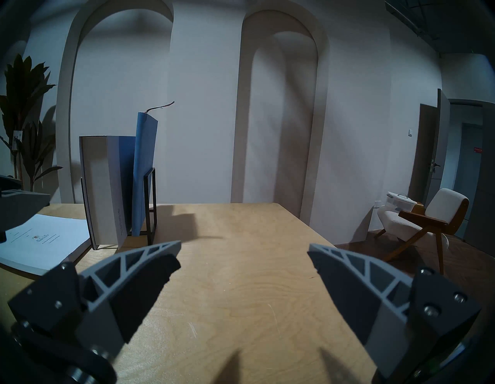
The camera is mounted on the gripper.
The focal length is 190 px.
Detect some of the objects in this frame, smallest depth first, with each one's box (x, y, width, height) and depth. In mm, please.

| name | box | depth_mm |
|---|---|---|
| thick white book | [79, 136, 56, 113] | 238 |
| blue book | [131, 112, 27, 124] | 295 |
| blue book | [118, 136, 18, 97] | 307 |
| black metal bookend | [140, 167, 17, 79] | 352 |
| white box | [386, 192, 30, 20] | 1737 |

